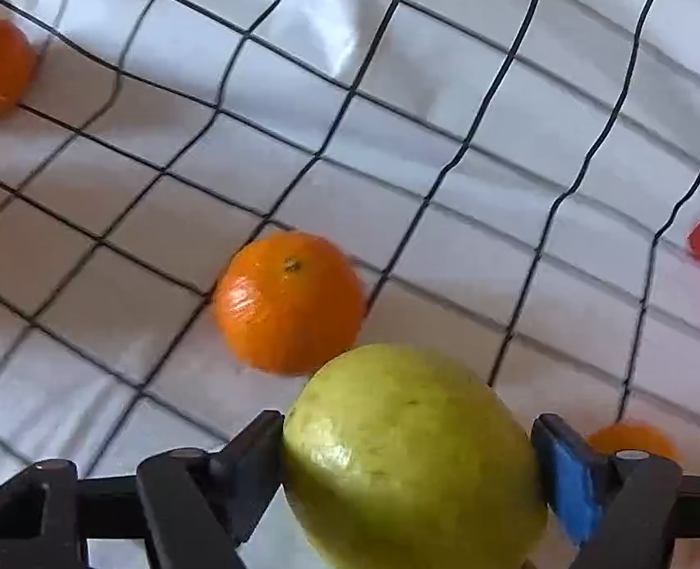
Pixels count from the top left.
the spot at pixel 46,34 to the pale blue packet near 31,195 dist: not in the image
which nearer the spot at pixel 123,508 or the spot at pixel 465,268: the spot at pixel 123,508
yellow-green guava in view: yes
